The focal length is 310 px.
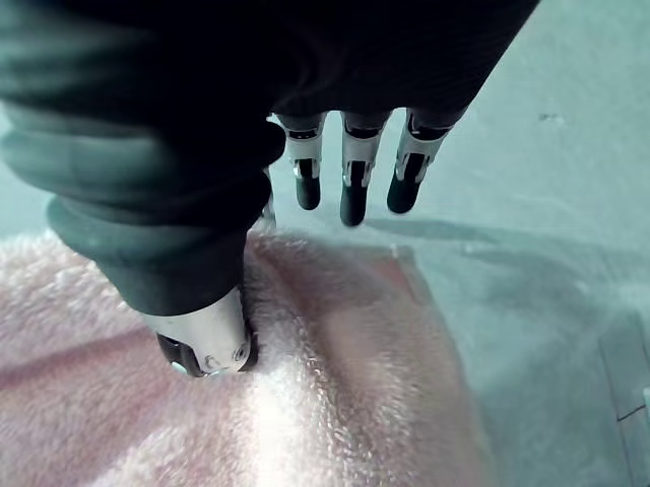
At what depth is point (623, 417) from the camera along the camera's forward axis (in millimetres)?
252

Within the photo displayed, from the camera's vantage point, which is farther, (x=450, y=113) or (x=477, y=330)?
(x=477, y=330)

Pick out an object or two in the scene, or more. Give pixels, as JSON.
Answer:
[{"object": "towel", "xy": [335, 386]}]

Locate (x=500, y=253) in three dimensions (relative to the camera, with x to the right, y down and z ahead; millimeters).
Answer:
(146, -1, 245)

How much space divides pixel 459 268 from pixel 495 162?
109 mm

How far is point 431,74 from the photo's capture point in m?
0.06

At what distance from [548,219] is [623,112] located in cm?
23.7

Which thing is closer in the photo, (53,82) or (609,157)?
(53,82)

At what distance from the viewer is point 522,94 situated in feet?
0.99

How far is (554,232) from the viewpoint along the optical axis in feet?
0.90

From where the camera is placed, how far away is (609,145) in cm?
33.8

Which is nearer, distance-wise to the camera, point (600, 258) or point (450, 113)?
point (450, 113)

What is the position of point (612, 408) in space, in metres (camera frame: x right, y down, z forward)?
(0.245, 0.128, 0.250)

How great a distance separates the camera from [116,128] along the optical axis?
1.55 inches

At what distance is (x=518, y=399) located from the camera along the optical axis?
21.9 centimetres

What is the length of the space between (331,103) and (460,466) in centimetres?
15.6

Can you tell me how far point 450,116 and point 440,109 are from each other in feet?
0.03

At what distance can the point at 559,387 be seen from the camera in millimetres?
235
